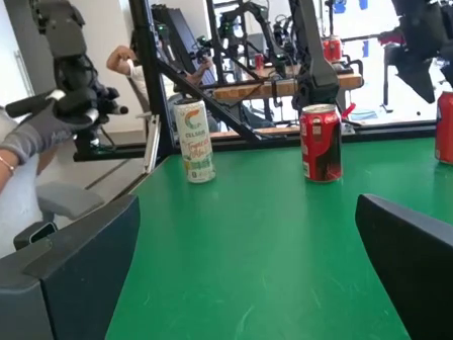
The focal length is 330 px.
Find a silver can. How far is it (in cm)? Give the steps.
Pixel: (191, 121)
Edge pixels: (188, 99), (201, 182)
Size in pixels = sqrt((201 - 188)**2 + (182 - 99)**2) = 84 px
True size ~ 15.5 cm
Depth = focal length * true size / size in pixels = 330 * 15.5 / 84 = 60.9 cm
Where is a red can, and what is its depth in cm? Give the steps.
Pixel: (320, 116)
Edge pixels: (320, 104), (321, 181)
Size in pixels = sqrt((321 - 320)**2 + (181 - 104)**2) = 77 px
True size ~ 12.7 cm
Depth = focal length * true size / size in pixels = 330 * 12.7 / 77 = 54.4 cm
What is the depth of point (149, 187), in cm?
63.3
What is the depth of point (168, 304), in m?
0.331
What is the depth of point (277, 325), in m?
0.288
